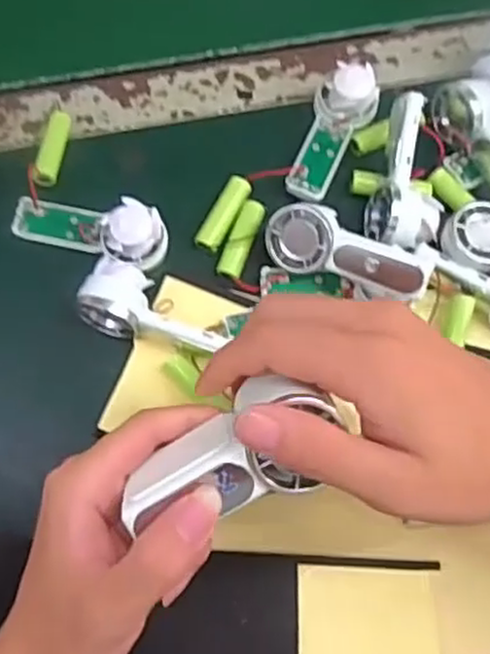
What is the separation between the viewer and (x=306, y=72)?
475 millimetres

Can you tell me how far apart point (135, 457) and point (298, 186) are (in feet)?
0.69

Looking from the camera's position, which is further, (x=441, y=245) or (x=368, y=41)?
(x=368, y=41)

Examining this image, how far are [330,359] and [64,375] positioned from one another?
195 mm

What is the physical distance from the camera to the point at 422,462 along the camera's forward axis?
26.3 centimetres

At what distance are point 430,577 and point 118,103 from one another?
0.34 meters

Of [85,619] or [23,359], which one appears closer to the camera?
[85,619]

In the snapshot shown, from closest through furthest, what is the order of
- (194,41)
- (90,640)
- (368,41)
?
1. (90,640)
2. (368,41)
3. (194,41)

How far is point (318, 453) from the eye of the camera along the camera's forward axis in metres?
0.26

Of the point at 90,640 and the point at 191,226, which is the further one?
the point at 191,226

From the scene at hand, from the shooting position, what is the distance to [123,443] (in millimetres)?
304

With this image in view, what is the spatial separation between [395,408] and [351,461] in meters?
0.03

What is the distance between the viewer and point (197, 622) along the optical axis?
37.4 centimetres

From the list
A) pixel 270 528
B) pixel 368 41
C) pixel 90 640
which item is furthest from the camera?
pixel 368 41

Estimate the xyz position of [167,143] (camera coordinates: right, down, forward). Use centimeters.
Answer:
(-5.2, -12.2, 45.5)

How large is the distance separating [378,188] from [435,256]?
0.183 feet

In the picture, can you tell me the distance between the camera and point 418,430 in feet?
0.86

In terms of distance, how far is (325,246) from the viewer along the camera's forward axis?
0.41 meters

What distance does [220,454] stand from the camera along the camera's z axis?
0.28 metres

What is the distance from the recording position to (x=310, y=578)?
1.288 ft

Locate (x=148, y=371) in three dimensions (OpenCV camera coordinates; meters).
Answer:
(-0.057, 0.025, 0.409)

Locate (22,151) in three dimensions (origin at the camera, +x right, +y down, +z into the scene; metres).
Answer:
(-0.145, -0.114, 0.440)

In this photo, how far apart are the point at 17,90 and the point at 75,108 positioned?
46 mm
